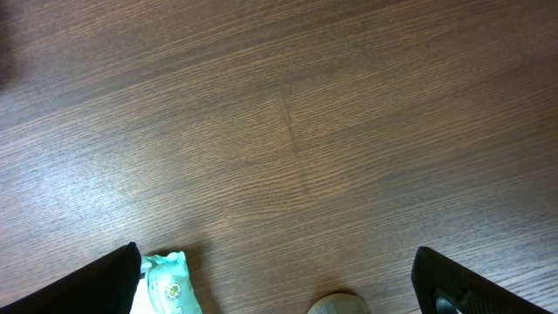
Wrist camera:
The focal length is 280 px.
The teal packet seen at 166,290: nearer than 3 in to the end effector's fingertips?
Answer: no
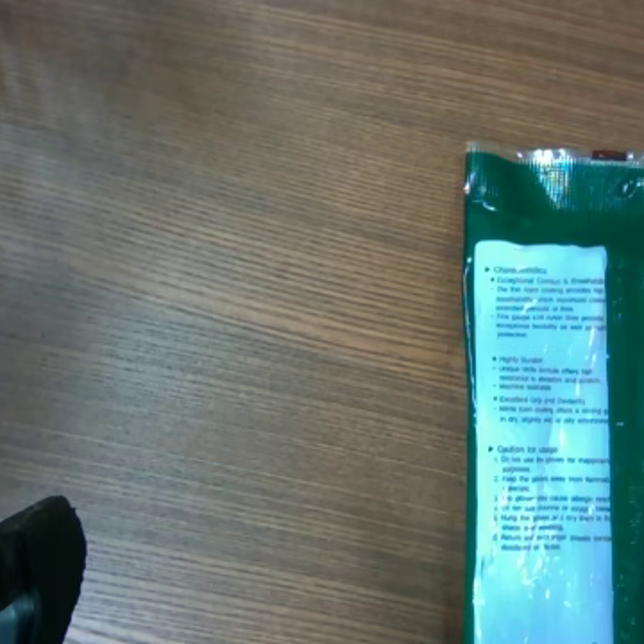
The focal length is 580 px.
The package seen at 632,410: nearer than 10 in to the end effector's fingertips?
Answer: yes
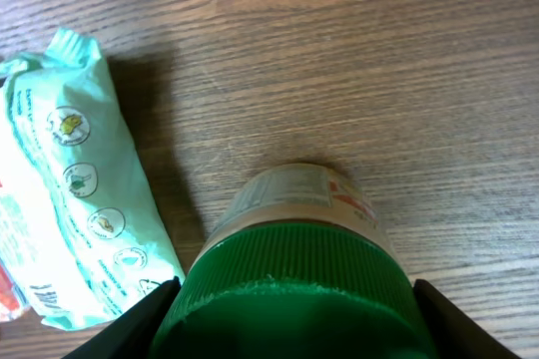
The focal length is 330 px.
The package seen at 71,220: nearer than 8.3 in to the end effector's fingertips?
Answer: yes
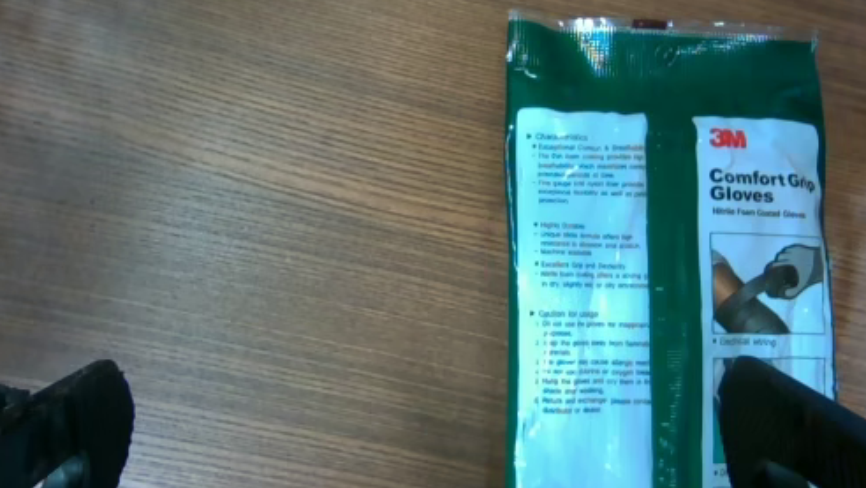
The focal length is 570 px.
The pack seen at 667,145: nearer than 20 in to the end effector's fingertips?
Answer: yes
